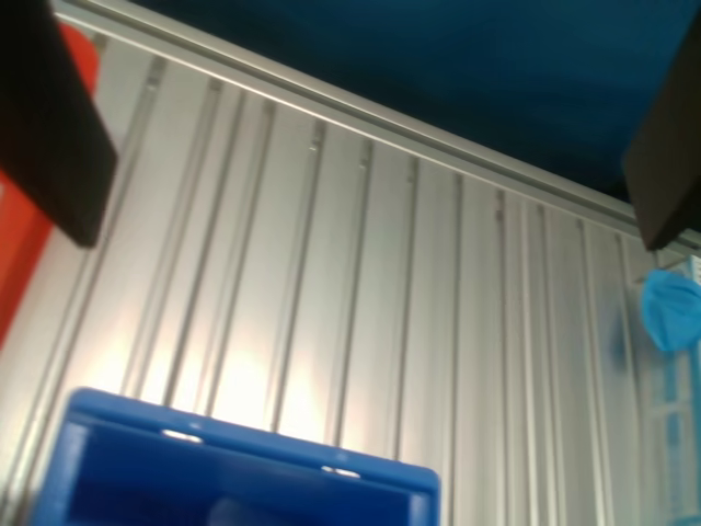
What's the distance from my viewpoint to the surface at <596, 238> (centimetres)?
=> About 57.5 cm from the camera.
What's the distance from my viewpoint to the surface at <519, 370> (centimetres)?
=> About 48.2 cm from the camera.
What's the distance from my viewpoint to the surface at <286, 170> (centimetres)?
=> About 47.3 cm from the camera.
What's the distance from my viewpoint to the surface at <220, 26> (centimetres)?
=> About 55.4 cm from the camera.
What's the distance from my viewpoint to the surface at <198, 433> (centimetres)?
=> About 24.9 cm from the camera.
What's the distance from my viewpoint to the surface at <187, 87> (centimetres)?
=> About 46.7 cm from the camera.
